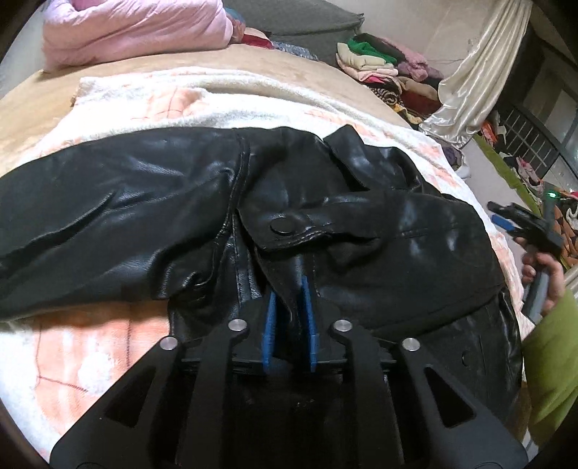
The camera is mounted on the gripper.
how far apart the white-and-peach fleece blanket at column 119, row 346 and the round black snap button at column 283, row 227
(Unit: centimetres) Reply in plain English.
roughly 11.8 centimetres
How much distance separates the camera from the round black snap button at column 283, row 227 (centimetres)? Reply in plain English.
The camera is 13.2 centimetres from the round black snap button at column 283, row 227.
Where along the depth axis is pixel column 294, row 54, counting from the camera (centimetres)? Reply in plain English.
It's 122.2 centimetres away.
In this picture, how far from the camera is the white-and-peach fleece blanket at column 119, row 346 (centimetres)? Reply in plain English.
It's about 8.1 centimetres away.
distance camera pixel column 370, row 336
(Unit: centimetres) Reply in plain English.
I'd estimate 7.1 centimetres.
